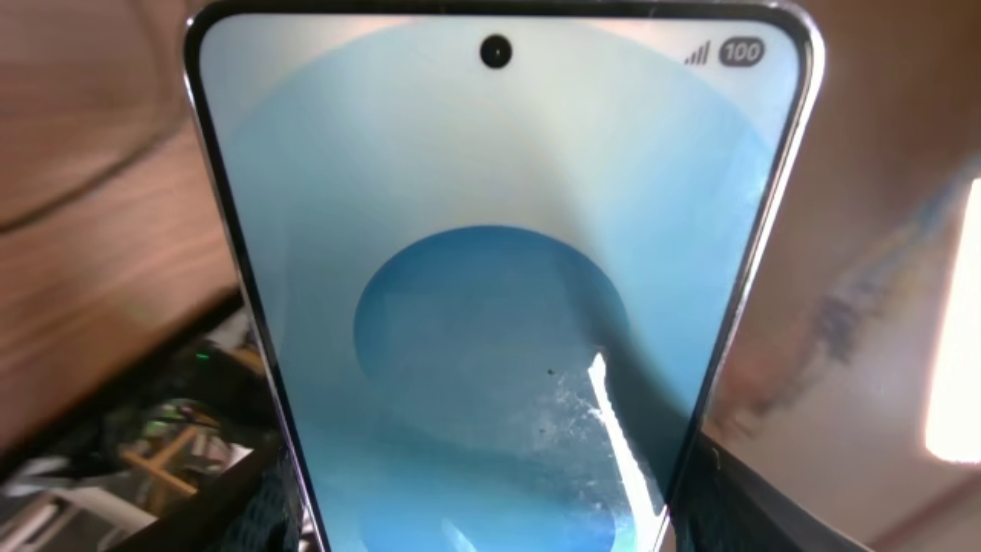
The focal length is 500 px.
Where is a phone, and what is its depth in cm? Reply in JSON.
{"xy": [498, 163], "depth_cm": 6.2}
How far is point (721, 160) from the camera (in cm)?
6.1
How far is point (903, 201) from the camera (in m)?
0.830
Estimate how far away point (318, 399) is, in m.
0.082
